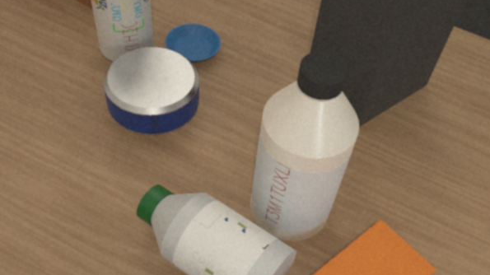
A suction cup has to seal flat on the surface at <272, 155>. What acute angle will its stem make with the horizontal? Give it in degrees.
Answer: 0
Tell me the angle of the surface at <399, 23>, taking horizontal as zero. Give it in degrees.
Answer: 90
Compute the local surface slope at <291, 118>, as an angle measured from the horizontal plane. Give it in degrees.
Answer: 57
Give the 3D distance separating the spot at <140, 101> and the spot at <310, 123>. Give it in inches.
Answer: 7.3
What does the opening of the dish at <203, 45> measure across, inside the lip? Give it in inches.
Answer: 2.1
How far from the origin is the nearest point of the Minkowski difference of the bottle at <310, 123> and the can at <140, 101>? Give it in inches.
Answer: 3.6
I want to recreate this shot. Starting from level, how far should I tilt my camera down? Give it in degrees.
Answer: 50
